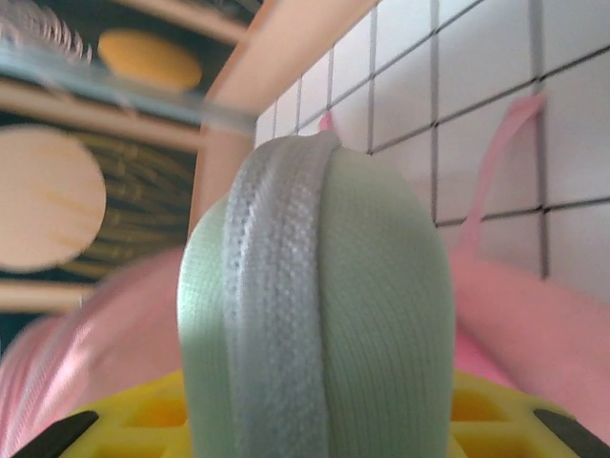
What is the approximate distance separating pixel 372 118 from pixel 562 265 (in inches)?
10.95

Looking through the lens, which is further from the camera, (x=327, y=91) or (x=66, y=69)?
(x=66, y=69)

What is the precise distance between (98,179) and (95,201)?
4.4 cm

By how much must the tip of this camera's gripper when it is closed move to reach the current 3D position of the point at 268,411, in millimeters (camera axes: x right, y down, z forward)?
(-7, -8, -39)

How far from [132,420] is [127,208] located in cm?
75.8

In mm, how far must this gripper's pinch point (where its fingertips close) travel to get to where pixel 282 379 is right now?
41

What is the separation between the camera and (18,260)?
65.1 cm

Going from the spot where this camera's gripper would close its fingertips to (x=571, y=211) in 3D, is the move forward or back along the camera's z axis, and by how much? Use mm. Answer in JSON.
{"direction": "forward", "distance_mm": 156}

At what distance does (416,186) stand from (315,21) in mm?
327

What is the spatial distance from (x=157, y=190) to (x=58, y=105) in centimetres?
23.3

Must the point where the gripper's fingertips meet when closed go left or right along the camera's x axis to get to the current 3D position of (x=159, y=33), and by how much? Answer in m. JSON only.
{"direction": "left", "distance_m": 0.238}

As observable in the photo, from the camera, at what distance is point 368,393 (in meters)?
0.055

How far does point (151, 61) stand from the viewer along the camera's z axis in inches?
26.98

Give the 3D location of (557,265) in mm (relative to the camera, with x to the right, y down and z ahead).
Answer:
(171, 22, 253)

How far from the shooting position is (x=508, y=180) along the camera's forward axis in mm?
291

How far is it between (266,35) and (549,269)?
52.7cm

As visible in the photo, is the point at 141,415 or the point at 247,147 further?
the point at 247,147

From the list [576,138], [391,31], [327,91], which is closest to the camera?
[576,138]

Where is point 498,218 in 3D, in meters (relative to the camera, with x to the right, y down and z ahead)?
(0.153, -0.012, 0.295)

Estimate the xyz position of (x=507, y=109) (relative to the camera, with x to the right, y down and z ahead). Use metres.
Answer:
(0.163, -0.099, 0.300)

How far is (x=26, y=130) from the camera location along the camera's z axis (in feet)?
2.217

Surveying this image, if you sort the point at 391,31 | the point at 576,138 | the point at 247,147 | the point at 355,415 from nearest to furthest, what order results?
the point at 355,415 → the point at 576,138 → the point at 391,31 → the point at 247,147

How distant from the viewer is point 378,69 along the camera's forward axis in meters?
0.458

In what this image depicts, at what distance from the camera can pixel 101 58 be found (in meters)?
0.685

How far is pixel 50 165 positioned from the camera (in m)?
0.689

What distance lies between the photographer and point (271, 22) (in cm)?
56.2
